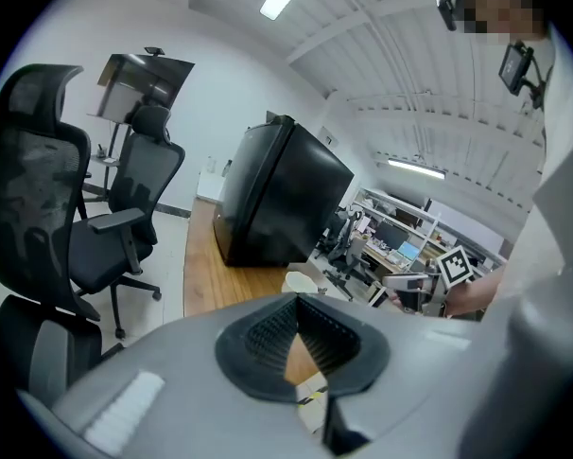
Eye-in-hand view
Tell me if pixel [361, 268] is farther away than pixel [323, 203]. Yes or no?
yes

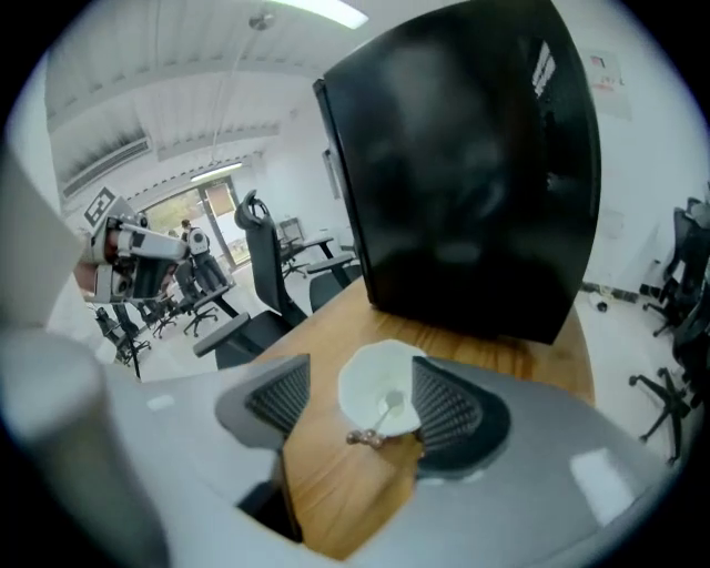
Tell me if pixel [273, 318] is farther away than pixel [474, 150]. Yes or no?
yes

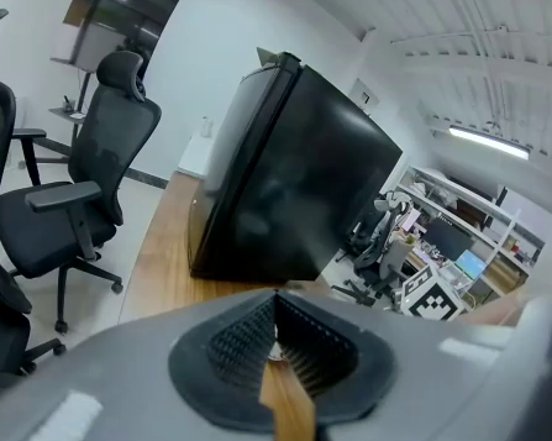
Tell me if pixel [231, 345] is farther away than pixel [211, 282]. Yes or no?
no

